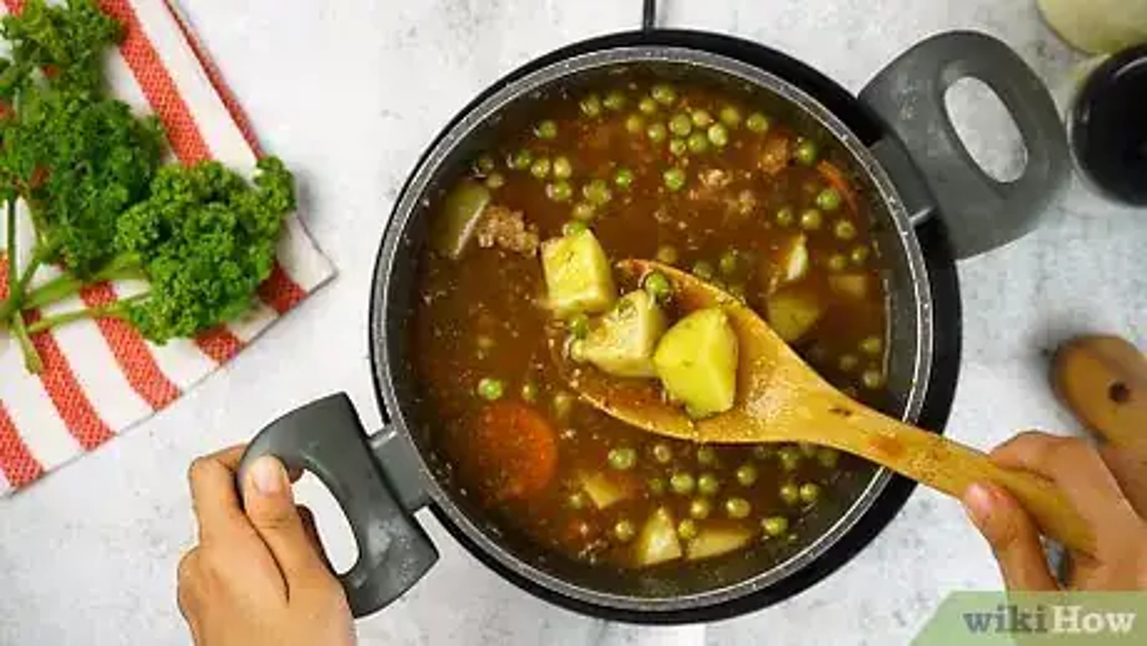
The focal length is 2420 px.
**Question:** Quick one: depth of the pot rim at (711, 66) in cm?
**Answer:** 100.8 centimeters

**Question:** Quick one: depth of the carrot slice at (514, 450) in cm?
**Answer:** 102.5 centimeters

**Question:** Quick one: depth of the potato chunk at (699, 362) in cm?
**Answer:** 96.0 centimeters

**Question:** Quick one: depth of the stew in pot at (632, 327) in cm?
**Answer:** 97.6 centimeters

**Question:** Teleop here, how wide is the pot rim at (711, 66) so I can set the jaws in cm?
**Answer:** 23.6 centimeters

